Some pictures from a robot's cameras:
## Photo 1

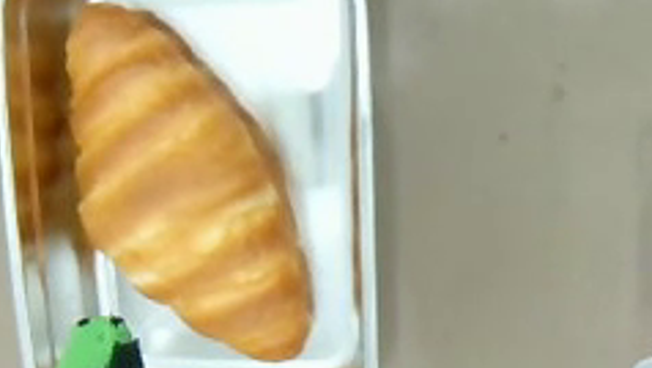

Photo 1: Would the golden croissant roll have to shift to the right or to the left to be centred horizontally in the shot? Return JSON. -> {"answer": "right"}
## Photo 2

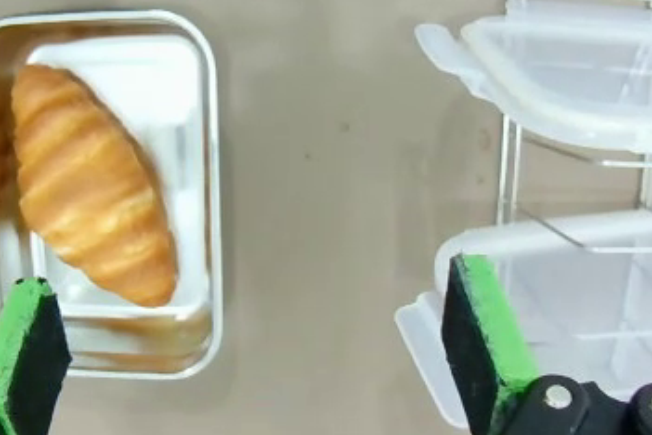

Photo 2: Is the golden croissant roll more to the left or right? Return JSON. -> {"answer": "left"}
